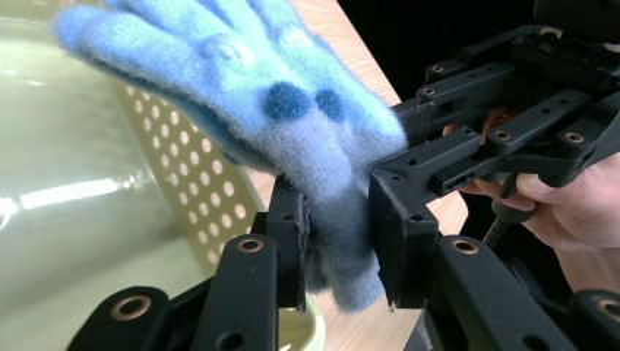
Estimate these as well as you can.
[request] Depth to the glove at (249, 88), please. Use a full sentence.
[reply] The glove at (249, 88) sits 7.9 centimeters from the camera.
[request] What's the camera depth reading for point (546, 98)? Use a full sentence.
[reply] From the viewpoint of this photo, point (546, 98) is 14.4 centimeters away.
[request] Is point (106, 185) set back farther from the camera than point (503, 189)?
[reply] yes
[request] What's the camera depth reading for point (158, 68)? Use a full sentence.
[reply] Point (158, 68) is at a depth of 7.7 centimeters.
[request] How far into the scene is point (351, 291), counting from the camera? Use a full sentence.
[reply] From the viewpoint of this photo, point (351, 291) is 8.7 centimeters away.
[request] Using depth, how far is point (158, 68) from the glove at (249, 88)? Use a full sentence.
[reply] A string stretched from point (158, 68) to the glove at (249, 88) would measure 2.2 centimeters.
